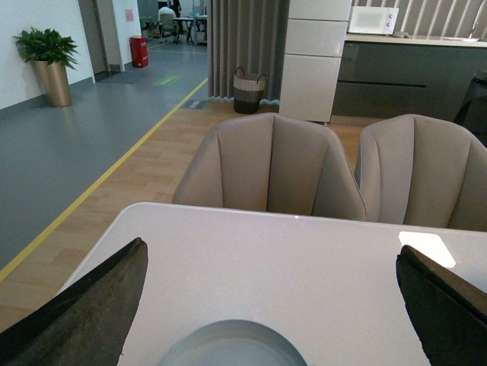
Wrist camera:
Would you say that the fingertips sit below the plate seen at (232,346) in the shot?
No.

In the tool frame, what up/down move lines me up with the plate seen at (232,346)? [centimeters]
Down by 34.0 cm.

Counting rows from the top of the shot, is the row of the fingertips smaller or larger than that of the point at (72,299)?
Smaller.

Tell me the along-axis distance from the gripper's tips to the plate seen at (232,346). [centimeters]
18.1 cm.

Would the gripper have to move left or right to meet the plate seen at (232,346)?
Left.

